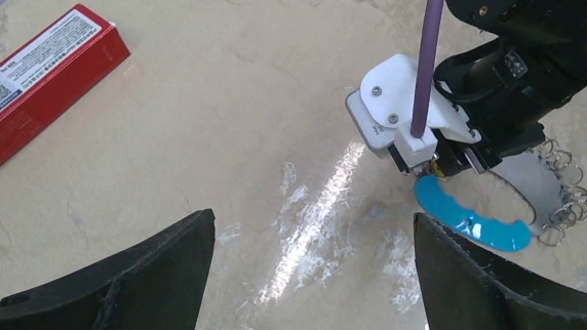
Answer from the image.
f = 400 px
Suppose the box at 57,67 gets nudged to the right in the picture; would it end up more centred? yes
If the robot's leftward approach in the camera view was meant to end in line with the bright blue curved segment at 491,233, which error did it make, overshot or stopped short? overshot
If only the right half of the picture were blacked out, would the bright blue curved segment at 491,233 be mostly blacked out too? yes
